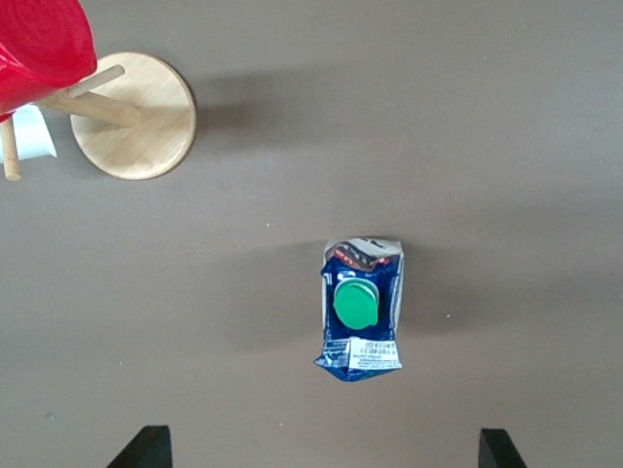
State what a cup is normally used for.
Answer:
It is used for holding a drink.
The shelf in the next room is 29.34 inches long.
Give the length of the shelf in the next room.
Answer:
29.34 inches
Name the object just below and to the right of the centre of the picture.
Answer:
A drink carton
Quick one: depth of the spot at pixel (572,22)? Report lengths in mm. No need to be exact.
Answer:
506 millimeters
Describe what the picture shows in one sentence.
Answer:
A gripper's view looks down on a grey surface with a blue carton with a green cap near the middle and a wooden stand holding a red cup at the upper left.
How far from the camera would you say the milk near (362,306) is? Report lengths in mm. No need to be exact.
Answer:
349 millimeters
